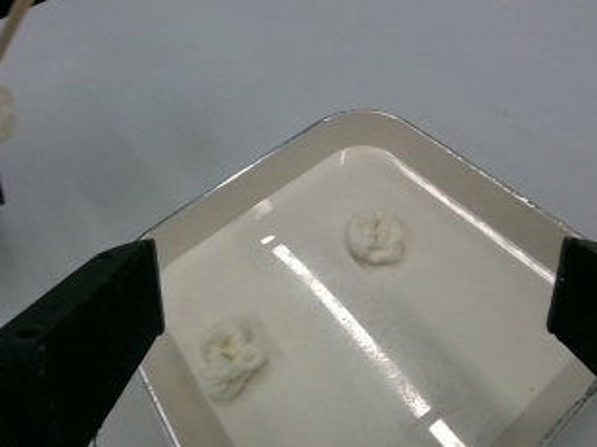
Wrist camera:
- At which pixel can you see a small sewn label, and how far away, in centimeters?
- There isn't a small sewn label in this view.
- How far does the spot at pixel <382, 369> lie from the point of view of this shot? Use a full sentence.
- From the lens, the spot at pixel <382, 369> is about 14.4 centimeters away.
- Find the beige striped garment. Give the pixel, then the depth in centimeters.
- I can't answer that: there isn't a beige striped garment in the photo.
- Where in the image do you see the dish, and how far from the camera (in centimeters)?
- <486, 233>, 16.8 centimeters
- Tell me which of the spot at pixel <473, 284> and the spot at pixel <187, 198> sits nearer to the lens. Use a full sentence.
- Between the spot at pixel <473, 284> and the spot at pixel <187, 198>, the lens is nearest to the spot at pixel <473, 284>.
